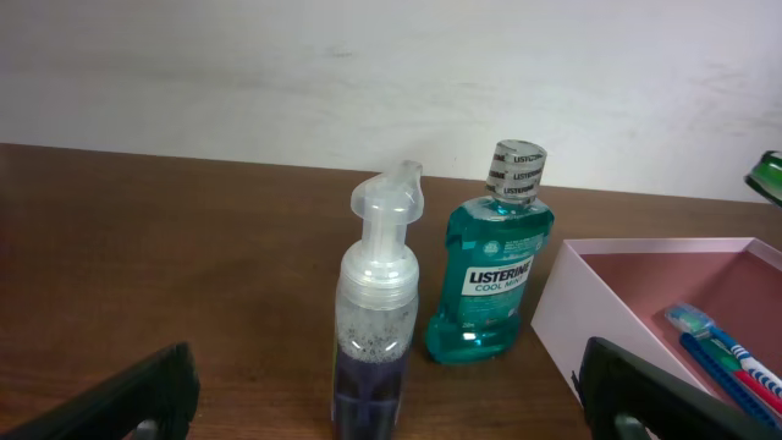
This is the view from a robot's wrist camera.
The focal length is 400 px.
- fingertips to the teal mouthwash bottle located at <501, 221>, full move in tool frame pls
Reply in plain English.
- It's 0.068 m to the right, 0.037 m down and 0.150 m forward.
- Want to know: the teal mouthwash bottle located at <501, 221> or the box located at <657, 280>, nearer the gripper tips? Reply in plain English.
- Closer one's the teal mouthwash bottle.
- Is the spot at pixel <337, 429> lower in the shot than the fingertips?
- Yes.
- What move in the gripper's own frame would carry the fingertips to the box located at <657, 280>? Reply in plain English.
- In the end effector's own frame, reaching the box located at <657, 280> takes a move of 0.227 m to the right, 0.121 m down and 0.209 m forward.
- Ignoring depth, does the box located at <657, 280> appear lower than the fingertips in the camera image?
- No.
